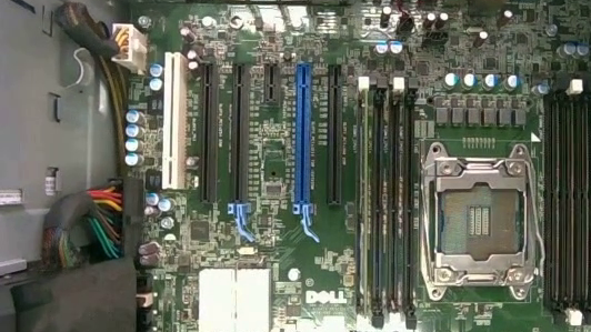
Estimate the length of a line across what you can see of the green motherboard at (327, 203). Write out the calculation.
Real size ≈ 25.3 cm
Opposite edges: (162, 205), (552, 201)
Size in pixels = √((552 - 162)² + (205 - 201)²) = 390 px
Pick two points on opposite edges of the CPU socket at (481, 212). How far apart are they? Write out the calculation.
Real size ≈ 8.3 cm
Opposite edges: (481, 158), (481, 285)
Size in pixels = 285 - 158 = 127 px
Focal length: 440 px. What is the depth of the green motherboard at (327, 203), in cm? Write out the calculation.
Depth = focal length · real size / size in pixels = 440 · 25.3 / 390 = 28.5 cm
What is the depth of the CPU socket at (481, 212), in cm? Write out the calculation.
Depth = focal length · real size / size in pixels = 440 · 8.3 / 127 = 28.8 cm
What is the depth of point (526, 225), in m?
0.285
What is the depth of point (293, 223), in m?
0.286
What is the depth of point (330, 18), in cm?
29.0
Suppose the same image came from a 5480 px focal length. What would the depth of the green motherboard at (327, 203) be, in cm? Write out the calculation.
Depth = focal length · real size / size in pixels = 5480 · 25.3 / 390 = 355.5 cm
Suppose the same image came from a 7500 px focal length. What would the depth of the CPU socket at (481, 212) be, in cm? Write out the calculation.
Depth = focal length · real size / size in pixels = 7500 · 8.3 / 127 = 490.2 cm
